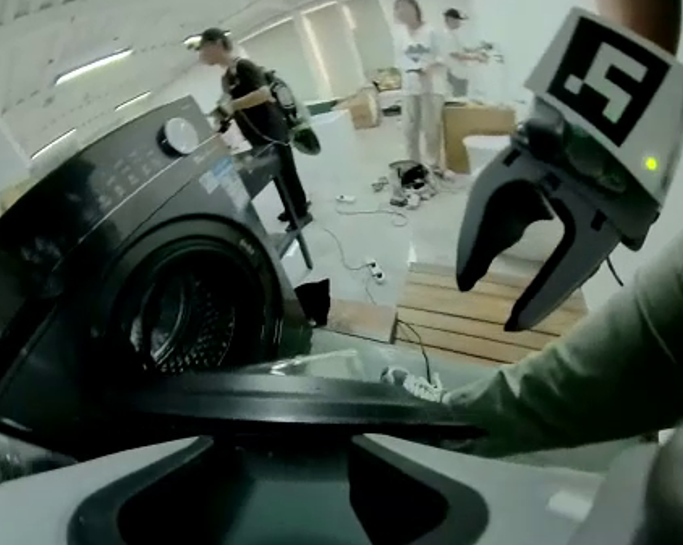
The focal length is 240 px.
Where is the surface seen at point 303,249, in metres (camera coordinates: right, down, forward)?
(-0.245, -0.153, 1.610)

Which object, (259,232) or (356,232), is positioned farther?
(356,232)

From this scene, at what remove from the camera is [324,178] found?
2900mm

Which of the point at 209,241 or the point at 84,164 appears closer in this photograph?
the point at 84,164

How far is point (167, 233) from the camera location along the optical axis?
33.3 centimetres

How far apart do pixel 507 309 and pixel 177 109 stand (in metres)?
1.356

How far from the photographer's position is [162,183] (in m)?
0.316

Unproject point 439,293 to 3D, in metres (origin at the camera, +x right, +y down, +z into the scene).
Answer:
(0.485, 0.093, 1.212)

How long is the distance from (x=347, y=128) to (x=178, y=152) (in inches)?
125.10

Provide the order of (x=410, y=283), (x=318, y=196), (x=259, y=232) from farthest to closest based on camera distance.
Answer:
(x=318, y=196) > (x=410, y=283) > (x=259, y=232)

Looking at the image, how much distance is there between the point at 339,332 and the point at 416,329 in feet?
1.142

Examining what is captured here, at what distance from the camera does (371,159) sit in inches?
120.11

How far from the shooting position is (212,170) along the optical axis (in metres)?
0.416

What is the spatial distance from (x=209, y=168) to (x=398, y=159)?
2888mm

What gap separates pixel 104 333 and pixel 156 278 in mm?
123

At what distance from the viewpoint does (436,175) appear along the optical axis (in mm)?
2411

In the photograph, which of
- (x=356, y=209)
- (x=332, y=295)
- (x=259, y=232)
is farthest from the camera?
(x=356, y=209)

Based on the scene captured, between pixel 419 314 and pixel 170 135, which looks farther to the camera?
pixel 419 314

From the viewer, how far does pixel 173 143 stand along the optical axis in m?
0.317

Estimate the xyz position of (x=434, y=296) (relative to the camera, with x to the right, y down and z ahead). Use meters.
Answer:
(0.455, 0.108, 1.197)

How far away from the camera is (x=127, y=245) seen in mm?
266

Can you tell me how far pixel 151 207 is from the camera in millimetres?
300

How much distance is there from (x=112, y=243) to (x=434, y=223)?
6.392 ft
